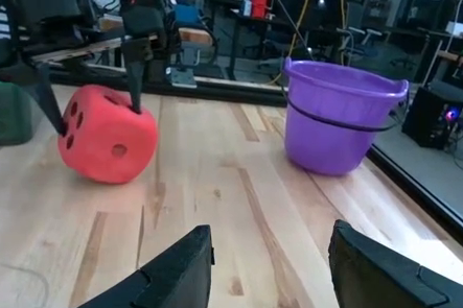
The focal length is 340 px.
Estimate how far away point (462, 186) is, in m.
2.599
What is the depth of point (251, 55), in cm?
425.9
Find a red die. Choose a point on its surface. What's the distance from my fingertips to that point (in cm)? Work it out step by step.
Where the fingertips would meet: pixel (275, 242), depth ≈ 10.9 cm
Red die: pixel (107, 144), depth ≈ 35.0 cm
Forward = object depth - fingertip depth = 35.0 - 10.9 = 24.1 cm
Right of the fingertips ≈ -15.0 cm
Down from the fingertips ≈ -6.0 cm
Distance = √(forward² + right² + down²) = √(24.1² + (-15.0)² + (-6.0)²) = 29.0 cm
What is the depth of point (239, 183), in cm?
43.8
